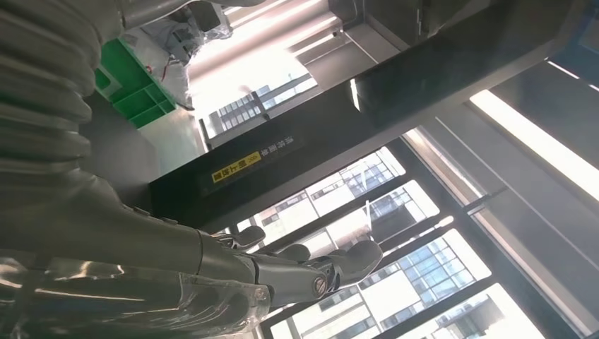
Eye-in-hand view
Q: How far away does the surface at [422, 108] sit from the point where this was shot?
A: It's about 478 mm away.
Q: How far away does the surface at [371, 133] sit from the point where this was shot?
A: It's about 475 mm away.
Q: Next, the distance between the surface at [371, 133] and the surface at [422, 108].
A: About 91 mm apart.
